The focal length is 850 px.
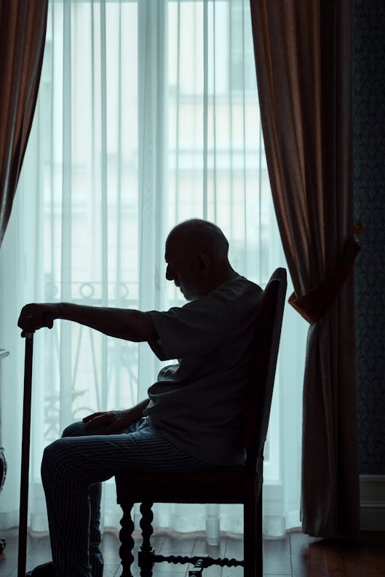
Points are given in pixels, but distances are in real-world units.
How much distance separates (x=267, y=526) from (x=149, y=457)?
114 cm

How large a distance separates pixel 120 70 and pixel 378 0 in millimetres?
1083

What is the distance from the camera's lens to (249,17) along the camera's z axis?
3393mm

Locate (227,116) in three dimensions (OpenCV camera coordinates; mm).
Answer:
(139, -681, 3382)

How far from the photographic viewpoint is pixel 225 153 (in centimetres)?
338

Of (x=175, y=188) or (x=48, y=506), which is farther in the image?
(x=175, y=188)

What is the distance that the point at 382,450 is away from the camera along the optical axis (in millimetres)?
3462

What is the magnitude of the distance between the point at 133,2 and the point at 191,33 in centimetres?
27

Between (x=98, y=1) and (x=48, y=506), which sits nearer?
(x=48, y=506)

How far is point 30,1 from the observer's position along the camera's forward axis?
11.0 feet

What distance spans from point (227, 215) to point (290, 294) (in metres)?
0.41

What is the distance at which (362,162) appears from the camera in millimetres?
3457

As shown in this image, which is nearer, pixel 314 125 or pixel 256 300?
pixel 256 300

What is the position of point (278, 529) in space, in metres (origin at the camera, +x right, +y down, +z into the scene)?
(0.34, 0.94, 3.33)

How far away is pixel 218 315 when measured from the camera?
235 centimetres

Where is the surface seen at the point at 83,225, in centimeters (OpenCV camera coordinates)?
(-44, -25, 344)

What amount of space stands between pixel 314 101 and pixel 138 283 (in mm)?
991

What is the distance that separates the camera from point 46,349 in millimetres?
3451

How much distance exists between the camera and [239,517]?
3.32 metres

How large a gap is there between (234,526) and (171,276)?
1295mm

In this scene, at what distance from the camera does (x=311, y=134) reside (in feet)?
10.8
